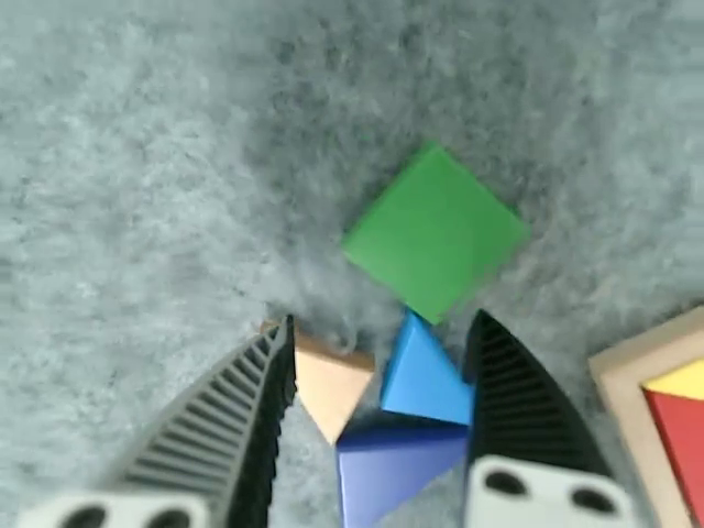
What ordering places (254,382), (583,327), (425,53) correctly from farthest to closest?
(583,327)
(425,53)
(254,382)

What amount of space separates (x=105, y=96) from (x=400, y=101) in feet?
0.247

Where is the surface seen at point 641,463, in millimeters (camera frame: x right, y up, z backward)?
(102, -69, -169)

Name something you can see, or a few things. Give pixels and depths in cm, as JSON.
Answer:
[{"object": "tan triangle", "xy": [330, 385], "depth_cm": 15.1}, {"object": "green square", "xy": [433, 234], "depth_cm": 13.7}, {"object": "light blue triangle", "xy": [425, 373], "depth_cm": 15.0}]

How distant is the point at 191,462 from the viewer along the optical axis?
8.2 cm

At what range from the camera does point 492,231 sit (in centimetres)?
13.7

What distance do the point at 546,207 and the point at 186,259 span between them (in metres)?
0.101

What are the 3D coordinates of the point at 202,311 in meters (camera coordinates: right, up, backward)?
(-0.042, -0.016, -0.150)

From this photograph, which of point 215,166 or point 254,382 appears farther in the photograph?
point 215,166

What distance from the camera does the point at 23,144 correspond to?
0.437 feet

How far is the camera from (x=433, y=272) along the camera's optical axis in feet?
0.460

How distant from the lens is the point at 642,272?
0.144m

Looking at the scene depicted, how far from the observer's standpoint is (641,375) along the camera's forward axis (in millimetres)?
152

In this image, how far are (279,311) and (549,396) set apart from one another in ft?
0.264

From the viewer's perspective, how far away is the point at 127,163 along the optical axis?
13.4 cm

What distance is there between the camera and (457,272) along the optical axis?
14.1 centimetres

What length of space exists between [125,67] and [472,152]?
3.56 inches

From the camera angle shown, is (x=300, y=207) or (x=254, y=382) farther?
(x=300, y=207)
